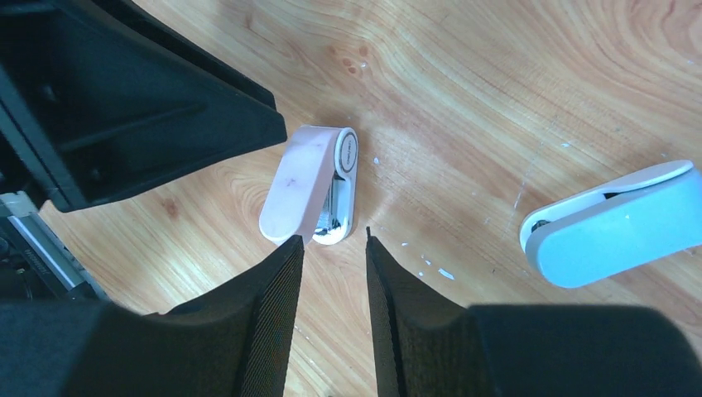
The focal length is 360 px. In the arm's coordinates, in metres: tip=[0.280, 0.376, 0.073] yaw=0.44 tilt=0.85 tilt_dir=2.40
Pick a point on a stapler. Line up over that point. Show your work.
Stapler: pixel (630, 221)
Where the gripper would land: (376, 223)
Error right in the picture ~ 0.106 m
Error up in the picture ~ 0.013 m
Picture right, in the arm's axes = (cos(yaw), sin(yaw)) = (cos(0.44), sin(0.44)) = (0.905, 0.426)
Picture up, in the arm's axes = (-sin(yaw), cos(yaw)) = (-0.426, 0.905)
Move = error right * picture right + error up * picture up = 0.106 * (0.905, 0.426) + 0.013 * (-0.426, 0.905) = (0.090, 0.057) m
New position = tip + move = (0.280, 0.376) + (0.090, 0.057) = (0.370, 0.433) m
Distance to move = sqrt(0.090**2 + 0.057**2) = 0.107 m
Lined up before moving (within 0.02 m)? 0.107 >= 0.02, so no
